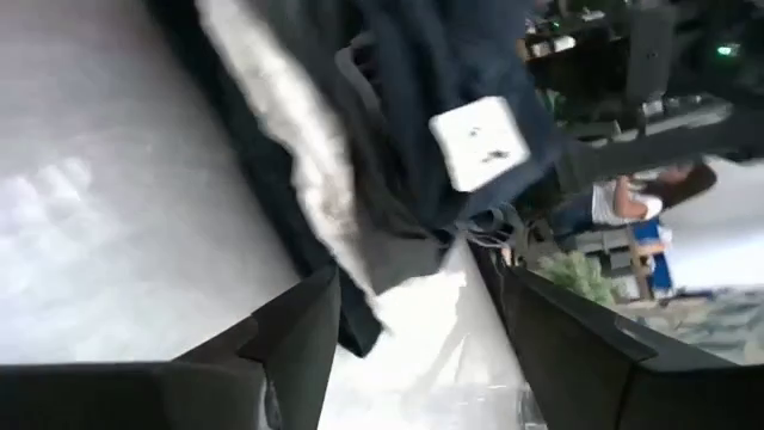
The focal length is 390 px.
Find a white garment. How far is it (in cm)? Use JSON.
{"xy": [299, 120], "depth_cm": 19.3}
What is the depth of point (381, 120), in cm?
19.6
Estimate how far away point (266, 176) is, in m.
0.219
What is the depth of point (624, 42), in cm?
26.0
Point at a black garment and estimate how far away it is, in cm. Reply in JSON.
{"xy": [264, 157], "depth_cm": 21.5}
